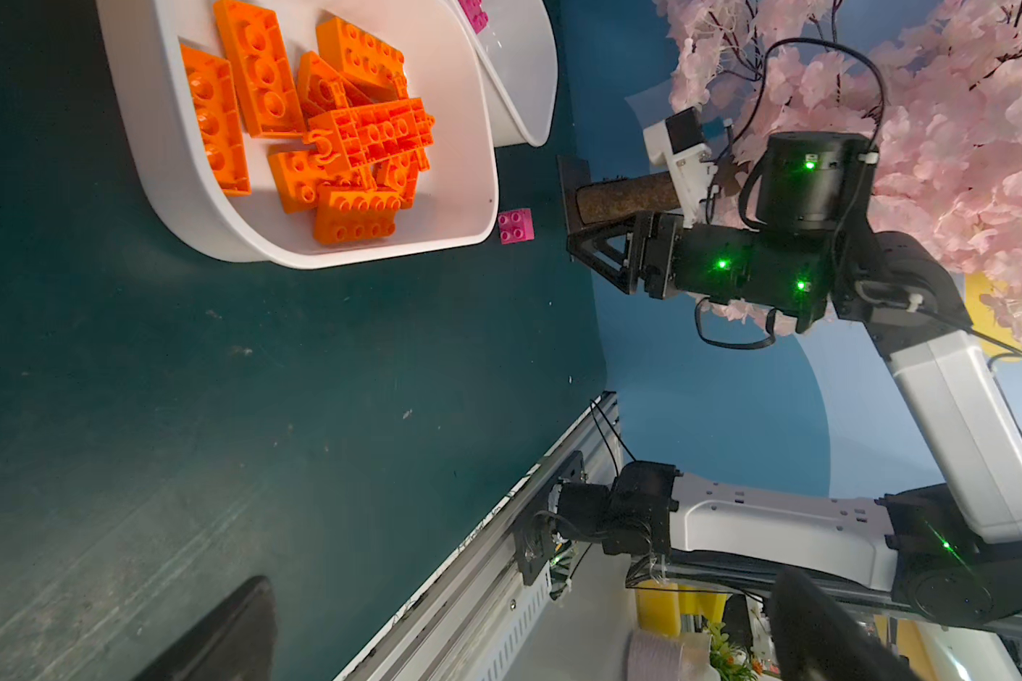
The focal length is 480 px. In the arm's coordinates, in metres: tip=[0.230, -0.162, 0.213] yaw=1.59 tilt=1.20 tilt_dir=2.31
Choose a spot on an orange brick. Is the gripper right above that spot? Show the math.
Orange brick: at (361, 58)
Spot straight below the gripper: (46, 511)
Offset right in the image ≈ 0.110 m
Offset up in the image ≈ 0.245 m
Image right, in the arm's axes = (cos(yaw), sin(yaw)) = (cos(1.59), sin(1.59)) = (-0.019, 1.000)
Image up, in the arm's axes = (-sin(yaw), cos(yaw)) = (-1.000, -0.019)
Move = offset right × image right + offset up × image up = 0.110 × (-0.019, 1.000) + 0.245 × (-1.000, -0.019) = (-0.247, 0.105) m
Goal = tip + move = (0.230, -0.162) + (-0.247, 0.105) = (-0.017, -0.057) m
Length of the move = √((-0.247)² + 0.105²) = 0.268 m
Lined up (within 0.02 m)? 0.268 ≥ 0.02, so no
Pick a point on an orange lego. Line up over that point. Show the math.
Orange lego: at (207, 70)
Spot straight below the gripper: (46, 511)
Offset right in the image ≈ 0.028 m
Offset up in the image ≈ 0.188 m
Image right, in the arm's axes = (cos(yaw), sin(yaw)) = (cos(1.59), sin(1.59)) = (-0.019, 1.000)
Image up, in the arm's axes = (-sin(yaw), cos(yaw)) = (-1.000, -0.019)
Move = offset right × image right + offset up × image up = 0.028 × (-0.019, 1.000) + 0.188 × (-1.000, -0.019) = (-0.189, 0.024) m
Goal = tip + move = (0.230, -0.162) + (-0.189, 0.024) = (0.041, -0.138) m
Length of the move = √((-0.189)² + 0.024²) = 0.191 m
Lined up before the move (within 0.02 m)? 0.191 ≥ 0.02, so no
